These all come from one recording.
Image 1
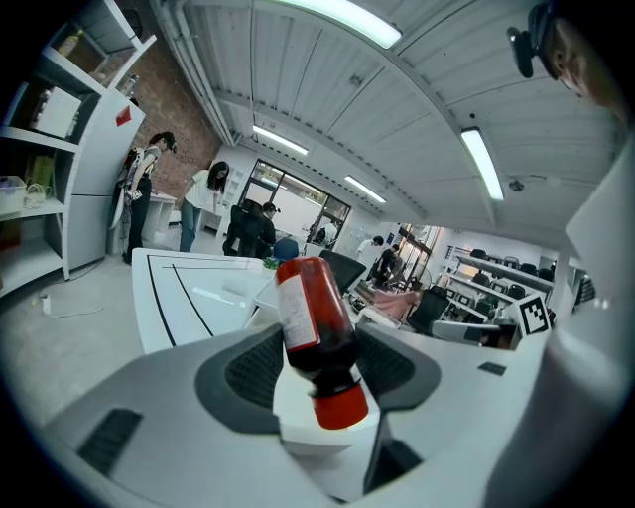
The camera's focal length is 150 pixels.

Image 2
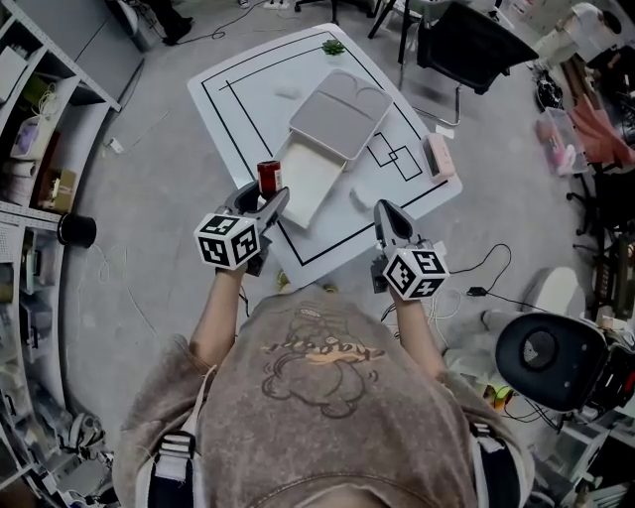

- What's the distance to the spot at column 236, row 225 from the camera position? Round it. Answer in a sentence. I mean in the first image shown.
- I'd estimate 1.7 m.
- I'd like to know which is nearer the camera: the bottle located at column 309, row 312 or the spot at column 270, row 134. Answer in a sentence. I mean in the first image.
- The bottle located at column 309, row 312 is nearer.
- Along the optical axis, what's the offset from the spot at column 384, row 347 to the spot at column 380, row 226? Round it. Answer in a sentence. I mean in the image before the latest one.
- The spot at column 380, row 226 is farther by 4.8 m.
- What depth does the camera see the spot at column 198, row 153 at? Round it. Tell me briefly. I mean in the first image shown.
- Maybe 2.4 m.
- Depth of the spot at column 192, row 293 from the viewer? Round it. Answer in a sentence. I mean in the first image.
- I'd estimate 0.3 m.
